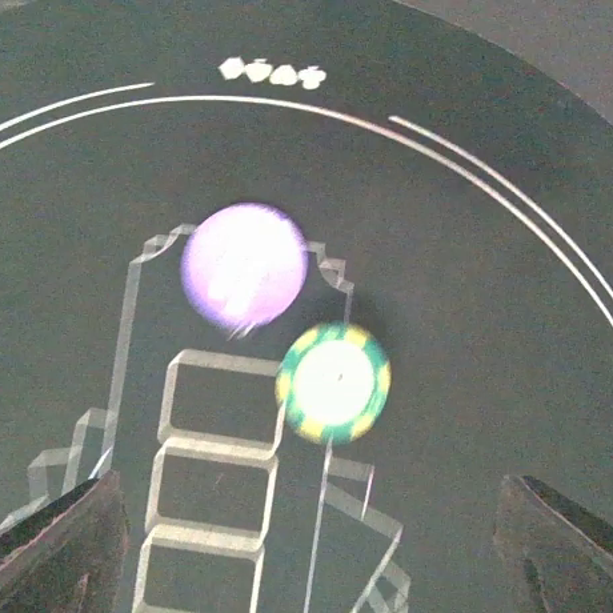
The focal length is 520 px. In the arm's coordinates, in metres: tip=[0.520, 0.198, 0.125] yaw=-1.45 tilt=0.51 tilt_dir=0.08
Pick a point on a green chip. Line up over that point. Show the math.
Green chip: at (332, 385)
Where the gripper would land: (304, 430)
Gap right in the picture ≈ 0.010 m
Gap up in the picture ≈ 0.016 m
Picture right, in the arm's axes = (cos(yaw), sin(yaw)) = (cos(-1.45), sin(-1.45)) = (0.121, -0.993)
Picture up, in the arm's axes = (-sin(yaw), cos(yaw)) = (0.993, 0.121)
Move = gap right * picture right + gap up * picture up = 0.010 * (0.121, -0.993) + 0.016 * (0.993, 0.121) = (0.017, -0.008) m
Goal = tip + move = (0.520, 0.198) + (0.017, -0.008) = (0.537, 0.190) m
Length of the move = sqrt(0.017^2 + (-0.008)^2) = 0.019 m
Lined up to begin with (within 0.02 m)? 0.019 < 0.02, so yes
